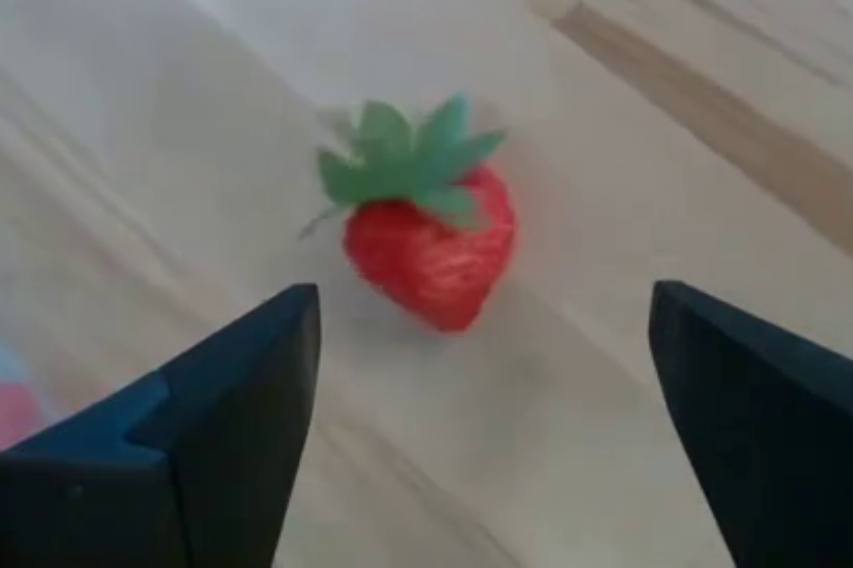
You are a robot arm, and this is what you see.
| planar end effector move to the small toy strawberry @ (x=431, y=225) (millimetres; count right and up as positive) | [-9, 3] |
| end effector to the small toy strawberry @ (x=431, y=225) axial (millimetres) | 27 |
